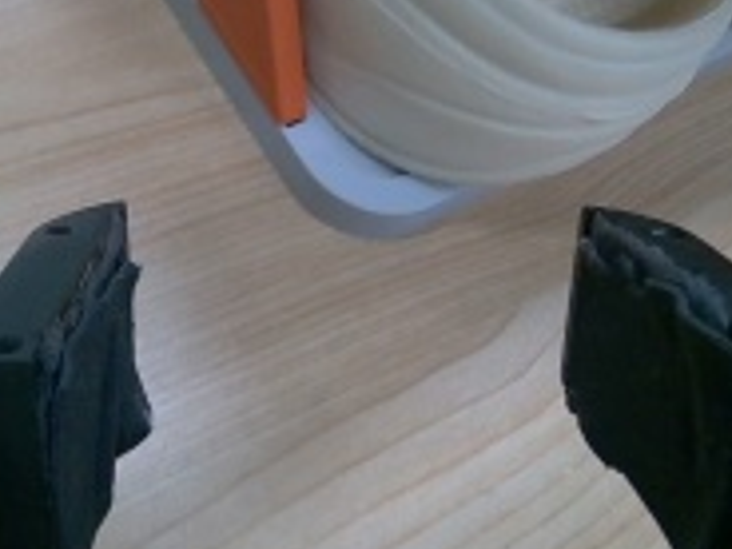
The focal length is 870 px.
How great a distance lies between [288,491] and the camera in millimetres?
170

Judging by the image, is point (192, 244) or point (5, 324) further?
point (192, 244)

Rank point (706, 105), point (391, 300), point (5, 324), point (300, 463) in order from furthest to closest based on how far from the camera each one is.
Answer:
point (706, 105), point (391, 300), point (300, 463), point (5, 324)

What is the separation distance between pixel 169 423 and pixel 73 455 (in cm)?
9.1

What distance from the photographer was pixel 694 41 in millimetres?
167

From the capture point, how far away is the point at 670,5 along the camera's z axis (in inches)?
7.16

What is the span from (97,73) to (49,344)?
0.439ft

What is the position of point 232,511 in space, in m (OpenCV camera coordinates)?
(-0.026, 0.045, 0.165)

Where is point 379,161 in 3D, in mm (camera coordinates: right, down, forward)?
(3, -25, 194)

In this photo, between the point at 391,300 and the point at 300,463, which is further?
the point at 391,300

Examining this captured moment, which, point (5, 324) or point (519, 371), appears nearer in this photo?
point (5, 324)

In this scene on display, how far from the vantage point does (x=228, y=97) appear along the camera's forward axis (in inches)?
7.86

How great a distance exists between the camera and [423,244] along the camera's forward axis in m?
0.20

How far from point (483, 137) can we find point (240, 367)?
2.65 inches

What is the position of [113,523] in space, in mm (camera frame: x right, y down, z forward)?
(-47, 46, 157)

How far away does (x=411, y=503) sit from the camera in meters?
0.18

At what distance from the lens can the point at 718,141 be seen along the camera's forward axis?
0.805 feet

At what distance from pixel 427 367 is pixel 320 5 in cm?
8.0

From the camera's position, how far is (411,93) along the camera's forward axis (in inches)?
6.82

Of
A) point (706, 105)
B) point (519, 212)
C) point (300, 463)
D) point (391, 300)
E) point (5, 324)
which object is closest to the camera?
point (5, 324)

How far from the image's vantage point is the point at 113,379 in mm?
91

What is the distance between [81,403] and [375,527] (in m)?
0.10

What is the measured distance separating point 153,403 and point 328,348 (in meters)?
0.04
